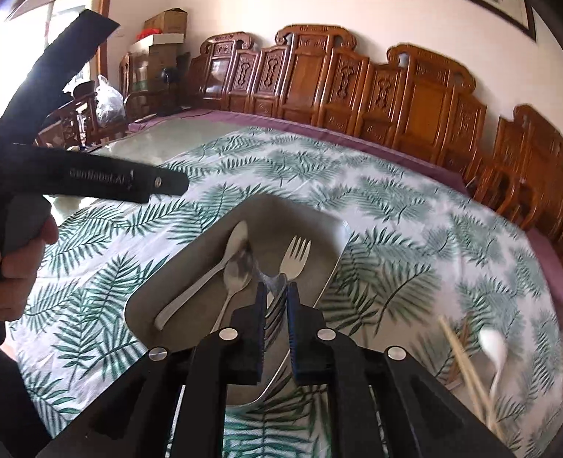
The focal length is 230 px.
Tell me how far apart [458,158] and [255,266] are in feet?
4.031

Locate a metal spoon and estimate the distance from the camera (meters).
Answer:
[237,272], 0.229 meters

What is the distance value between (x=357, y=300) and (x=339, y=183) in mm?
259

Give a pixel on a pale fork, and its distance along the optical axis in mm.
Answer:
(294, 258), 254 mm

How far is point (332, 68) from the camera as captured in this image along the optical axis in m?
1.043

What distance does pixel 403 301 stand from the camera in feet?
0.735

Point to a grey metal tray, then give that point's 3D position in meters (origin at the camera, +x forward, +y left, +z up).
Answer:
[188,251], at (0.191, 0.083, -0.020)

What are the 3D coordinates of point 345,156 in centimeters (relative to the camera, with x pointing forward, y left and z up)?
(54.6, -16.3, 18.5)

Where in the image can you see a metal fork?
(276,310)

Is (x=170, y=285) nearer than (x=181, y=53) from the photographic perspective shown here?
Yes

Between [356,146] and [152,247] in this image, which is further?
[356,146]

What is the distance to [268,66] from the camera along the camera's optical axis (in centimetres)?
120.2

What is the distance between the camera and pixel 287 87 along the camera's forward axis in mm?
1207

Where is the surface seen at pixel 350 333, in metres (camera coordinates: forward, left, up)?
(0.194, -0.066, -0.099)

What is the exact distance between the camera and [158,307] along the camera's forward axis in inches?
6.69

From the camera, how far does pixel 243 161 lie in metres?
0.465

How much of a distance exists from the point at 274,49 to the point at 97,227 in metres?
1.463

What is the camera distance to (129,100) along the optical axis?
3.906 feet

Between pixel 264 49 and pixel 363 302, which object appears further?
pixel 264 49

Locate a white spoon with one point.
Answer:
(494, 349)

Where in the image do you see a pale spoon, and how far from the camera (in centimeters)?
[203,276], 21.8 centimeters

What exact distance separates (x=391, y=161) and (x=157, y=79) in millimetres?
1754

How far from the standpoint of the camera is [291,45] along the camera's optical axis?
1.074m
